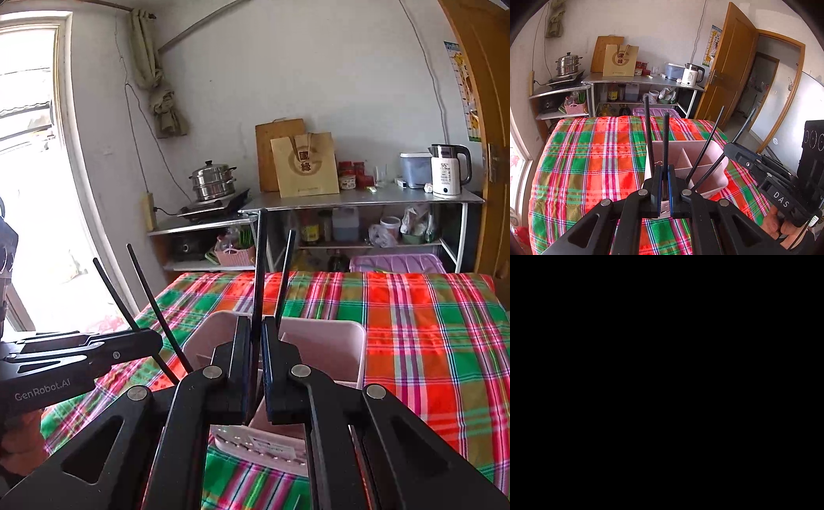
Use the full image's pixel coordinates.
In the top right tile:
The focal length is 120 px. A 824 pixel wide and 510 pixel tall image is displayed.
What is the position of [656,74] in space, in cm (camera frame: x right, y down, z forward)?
(-10.5, -72.6, 126.2)

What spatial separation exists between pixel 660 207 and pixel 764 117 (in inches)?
118.34

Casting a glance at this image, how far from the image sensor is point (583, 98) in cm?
85.9

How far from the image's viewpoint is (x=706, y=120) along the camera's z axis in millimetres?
644

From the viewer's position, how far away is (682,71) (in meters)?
1.19

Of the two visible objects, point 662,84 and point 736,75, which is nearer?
point 662,84

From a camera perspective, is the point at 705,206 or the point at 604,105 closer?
the point at 705,206

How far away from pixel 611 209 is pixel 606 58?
3.882ft

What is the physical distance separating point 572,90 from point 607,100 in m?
0.52

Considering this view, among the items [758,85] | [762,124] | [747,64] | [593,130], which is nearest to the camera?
[593,130]

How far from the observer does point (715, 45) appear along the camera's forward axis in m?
1.25

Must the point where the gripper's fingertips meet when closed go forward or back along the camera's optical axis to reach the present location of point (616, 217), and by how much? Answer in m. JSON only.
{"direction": "back", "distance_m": 0.068}

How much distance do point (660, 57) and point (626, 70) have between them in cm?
50.7

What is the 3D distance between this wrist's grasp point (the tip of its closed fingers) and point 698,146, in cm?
12.9

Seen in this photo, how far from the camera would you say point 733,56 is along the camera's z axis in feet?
3.29

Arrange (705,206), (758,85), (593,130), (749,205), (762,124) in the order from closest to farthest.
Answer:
(705,206), (749,205), (593,130), (762,124), (758,85)

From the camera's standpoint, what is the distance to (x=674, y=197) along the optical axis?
7.5 cm

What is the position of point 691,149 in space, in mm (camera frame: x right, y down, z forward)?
(52, 24, 237)

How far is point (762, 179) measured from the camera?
0.267 ft

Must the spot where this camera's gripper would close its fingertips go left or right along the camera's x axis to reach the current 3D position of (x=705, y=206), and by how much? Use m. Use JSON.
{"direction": "right", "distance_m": 0.025}

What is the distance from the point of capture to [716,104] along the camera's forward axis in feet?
4.67

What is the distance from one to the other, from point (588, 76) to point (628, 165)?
3.523 feet

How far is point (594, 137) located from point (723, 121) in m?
1.85

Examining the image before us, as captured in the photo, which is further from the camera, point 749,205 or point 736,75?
point 736,75

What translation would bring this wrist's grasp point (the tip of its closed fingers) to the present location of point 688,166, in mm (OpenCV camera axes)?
(41, 19, 80)

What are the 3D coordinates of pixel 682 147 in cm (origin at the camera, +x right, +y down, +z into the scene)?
(3.1, 1.9, 22.7)

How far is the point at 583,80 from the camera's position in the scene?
75.8 cm
